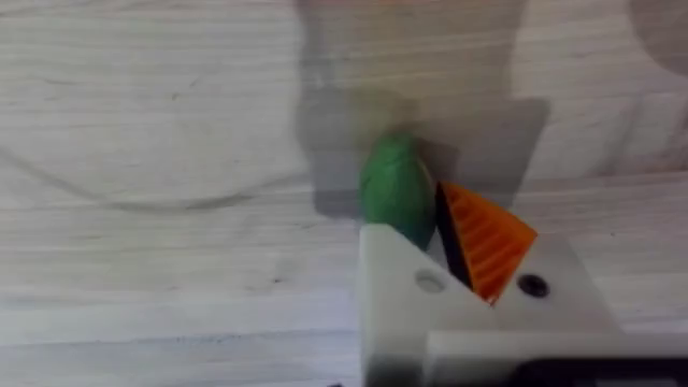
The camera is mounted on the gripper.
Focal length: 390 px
<question>Estimate the distance between the camera and the point at (x=526, y=184). In mm, please. Number only.</question>
<answer>193</answer>
<question>How much distance separates the camera from the point at (x=328, y=40) in mm? Number only.</question>
<answer>152</answer>
<question>How much larger is the depth of the point at (x=82, y=356) than that of the point at (x=17, y=71) in mm? Number only.</question>
<answer>115</answer>
<question>How far away from the viewer does the point at (x=397, y=37) sit in mm? Number only.</question>
<answer>150</answer>
<question>Range to the point at (x=664, y=99) in mm? Number only.</question>
<answer>171</answer>
<question>Let me check the distance from the point at (x=82, y=356) to the point at (x=526, y=184). In mm, please. Number only.</question>
<answer>303</answer>
<question>How far is the point at (x=217, y=203) from me, looking through this camera in mm? Number only.</question>
<answer>194</answer>
<question>Kindly provide the distance between the point at (x=17, y=71) and the point at (x=664, y=99). In mm, please. Number only.</question>
<answer>270</answer>
